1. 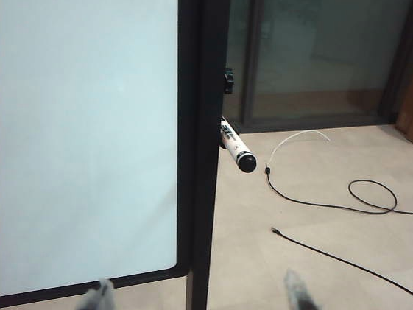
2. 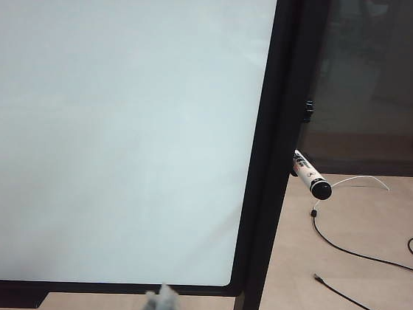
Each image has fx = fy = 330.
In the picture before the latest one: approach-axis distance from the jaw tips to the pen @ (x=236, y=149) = 17.0 centimetres
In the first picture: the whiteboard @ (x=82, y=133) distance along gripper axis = 17.9 centimetres
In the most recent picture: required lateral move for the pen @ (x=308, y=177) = right
